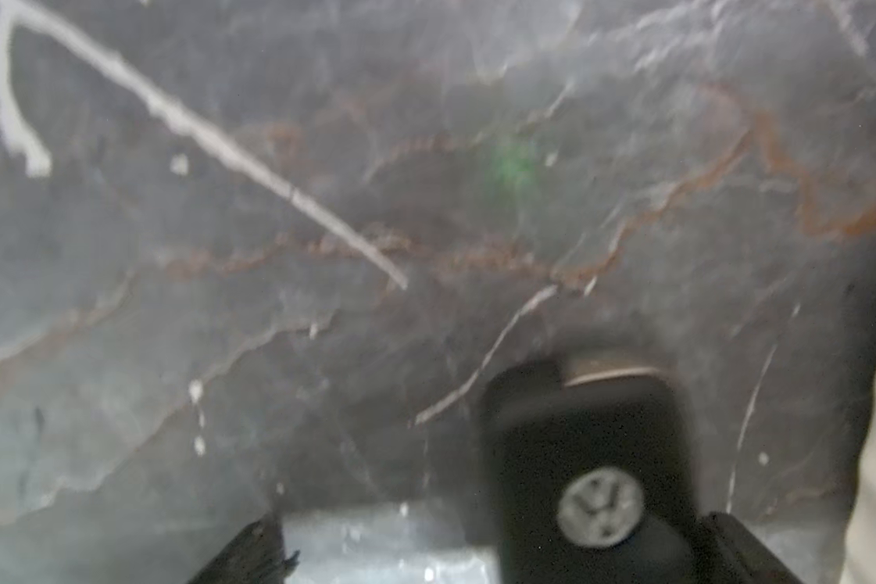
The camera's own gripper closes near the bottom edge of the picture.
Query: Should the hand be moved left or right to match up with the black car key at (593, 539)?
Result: Right.
